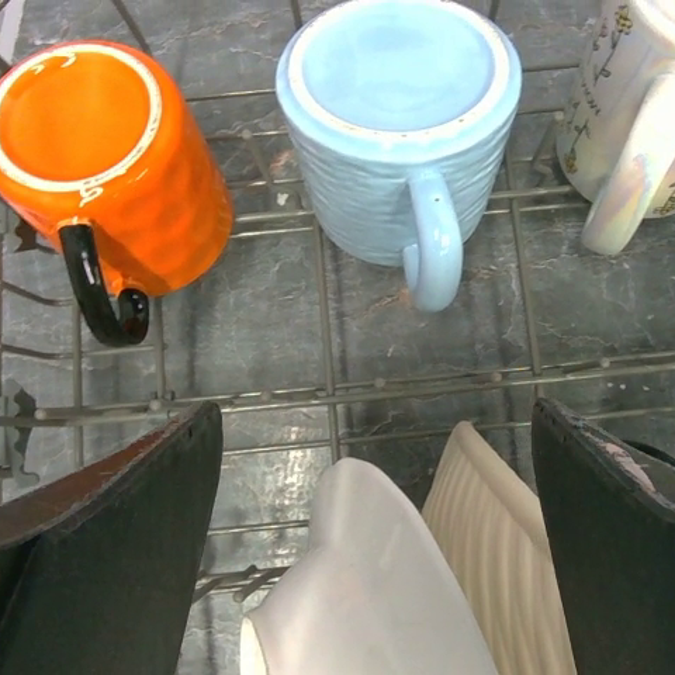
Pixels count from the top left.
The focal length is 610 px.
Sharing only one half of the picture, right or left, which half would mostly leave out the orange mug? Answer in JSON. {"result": "right"}
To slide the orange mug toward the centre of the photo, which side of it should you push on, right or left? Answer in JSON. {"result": "left"}
